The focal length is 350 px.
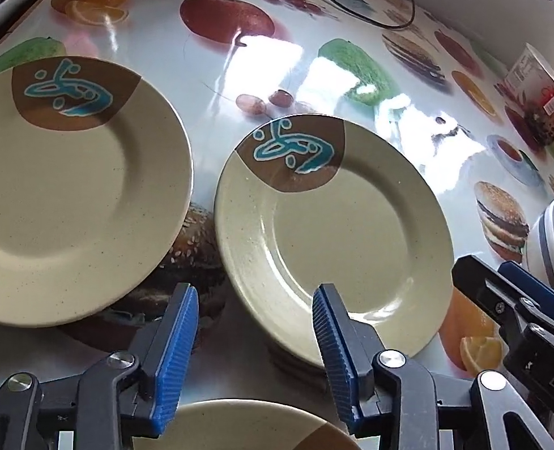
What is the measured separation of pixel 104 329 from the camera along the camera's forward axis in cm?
13.2

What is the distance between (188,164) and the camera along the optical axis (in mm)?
158

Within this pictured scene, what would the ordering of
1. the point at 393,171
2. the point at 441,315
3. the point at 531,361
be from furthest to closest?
the point at 393,171 → the point at 441,315 → the point at 531,361

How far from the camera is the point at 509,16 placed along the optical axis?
0.456 metres

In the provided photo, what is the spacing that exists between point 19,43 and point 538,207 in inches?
20.46

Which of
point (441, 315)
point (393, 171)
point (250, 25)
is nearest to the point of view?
point (441, 315)

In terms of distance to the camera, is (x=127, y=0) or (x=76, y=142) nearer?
(x=76, y=142)

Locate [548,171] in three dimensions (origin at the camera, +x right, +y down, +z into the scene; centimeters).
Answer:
(39.4, -6.9, 38.6)

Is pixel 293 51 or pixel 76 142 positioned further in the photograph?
pixel 293 51

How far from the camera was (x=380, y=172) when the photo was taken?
21.2 centimetres

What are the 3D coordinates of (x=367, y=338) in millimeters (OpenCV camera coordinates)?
(25, 31, 88)

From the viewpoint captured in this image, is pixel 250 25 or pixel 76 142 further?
pixel 250 25

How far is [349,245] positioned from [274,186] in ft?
0.171

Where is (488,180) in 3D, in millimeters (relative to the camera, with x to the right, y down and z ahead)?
(207, -40, 292)

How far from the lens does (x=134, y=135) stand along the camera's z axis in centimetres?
16.2

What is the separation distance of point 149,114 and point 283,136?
0.074 metres

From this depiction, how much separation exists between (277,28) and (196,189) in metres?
0.186

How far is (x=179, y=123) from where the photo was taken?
0.544ft

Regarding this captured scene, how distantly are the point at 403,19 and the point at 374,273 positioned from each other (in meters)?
0.404

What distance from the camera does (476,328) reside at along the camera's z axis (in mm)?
207

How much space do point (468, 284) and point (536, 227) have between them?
0.125 m

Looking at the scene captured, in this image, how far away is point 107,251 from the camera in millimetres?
135

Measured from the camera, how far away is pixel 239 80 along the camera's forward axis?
8.78 inches
